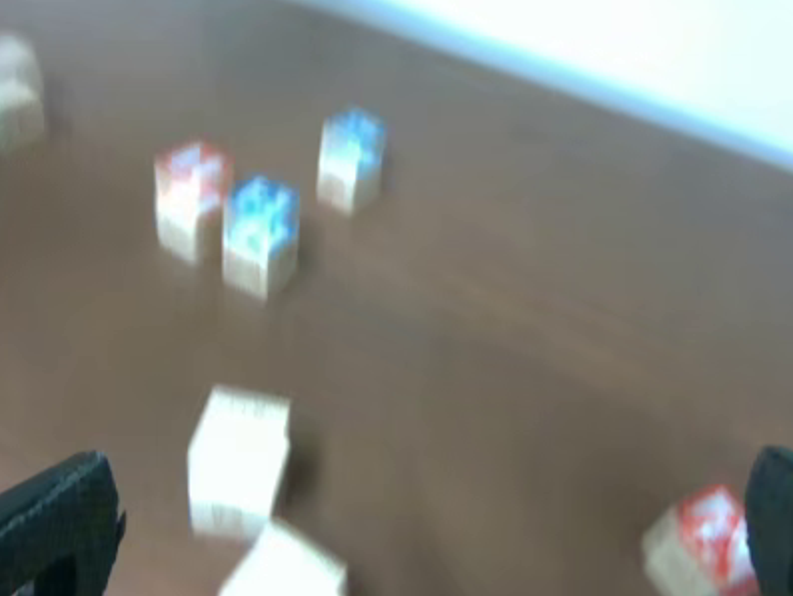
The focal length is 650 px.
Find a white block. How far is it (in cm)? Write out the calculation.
Position in the image: (238, 449)
Endpoints: (189, 455), (283, 474)
Size in the image = sqrt((283 - 189)**2 + (474 - 455)**2) = 96 px
Actual size ~ 3.4 cm
Distance from the camera = focal length * actual size / size in the image = 650 * 3.4 / 96 = 23.0 cm
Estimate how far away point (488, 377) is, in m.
0.321
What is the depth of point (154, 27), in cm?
53.8
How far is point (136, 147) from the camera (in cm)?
41.1
